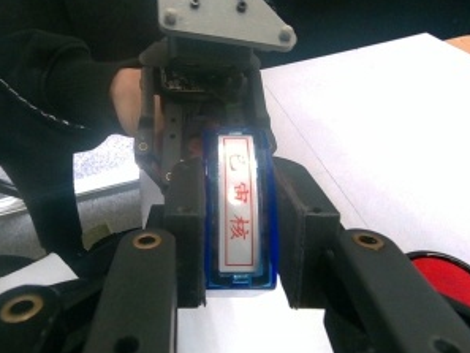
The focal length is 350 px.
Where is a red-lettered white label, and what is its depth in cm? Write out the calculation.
Position in the image: (236, 162)
Edges: (238, 135), (238, 271)
Size in the image = 271 - 135 = 136 px
Physical size ≈ 3.4 cm
Distance from the camera = focal length * physical size / size in the image = 350 * 3.4 / 136 = 8.8 cm
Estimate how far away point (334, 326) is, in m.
0.072
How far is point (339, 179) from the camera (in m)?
0.352
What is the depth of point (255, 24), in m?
0.149
